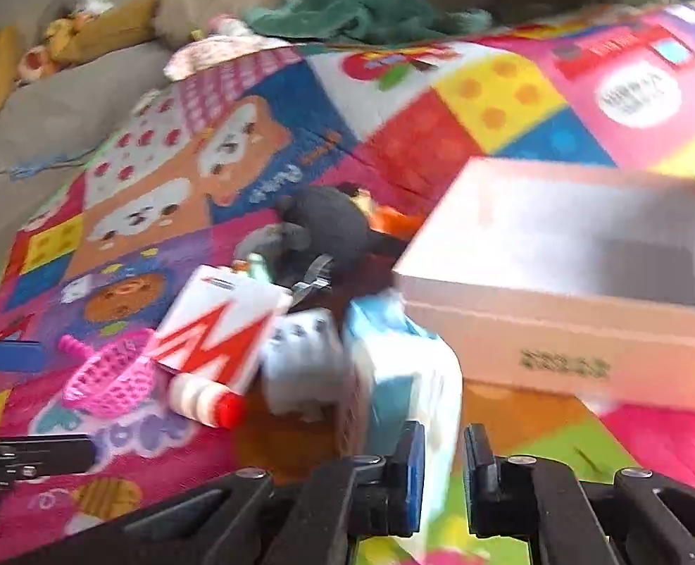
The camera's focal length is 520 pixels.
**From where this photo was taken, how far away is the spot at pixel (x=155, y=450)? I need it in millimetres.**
300mm.

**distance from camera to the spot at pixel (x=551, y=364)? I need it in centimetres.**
27.3cm.

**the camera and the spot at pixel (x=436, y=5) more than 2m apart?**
Nope.

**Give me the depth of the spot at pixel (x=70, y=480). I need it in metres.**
0.286m.

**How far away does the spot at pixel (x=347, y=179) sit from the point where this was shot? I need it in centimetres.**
56.0cm.

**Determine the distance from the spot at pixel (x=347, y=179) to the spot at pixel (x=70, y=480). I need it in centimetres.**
40.1cm.

